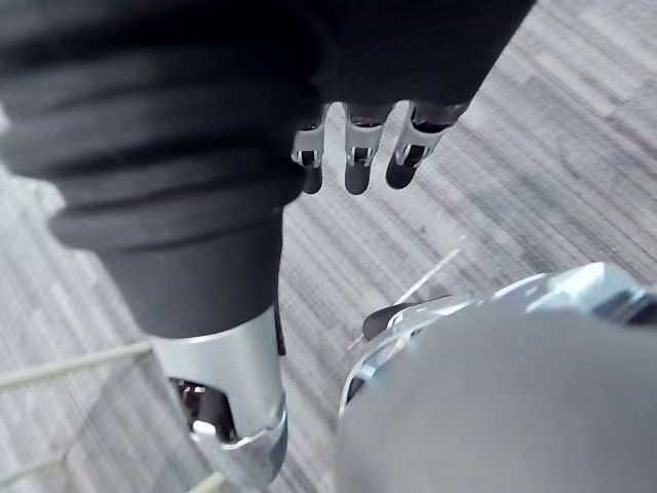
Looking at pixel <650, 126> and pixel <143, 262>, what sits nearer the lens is pixel <143, 262>.
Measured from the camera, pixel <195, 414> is 8.3 cm away.
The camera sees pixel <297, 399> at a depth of 62.2 cm.
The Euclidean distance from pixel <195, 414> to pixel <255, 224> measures 5.7 cm.
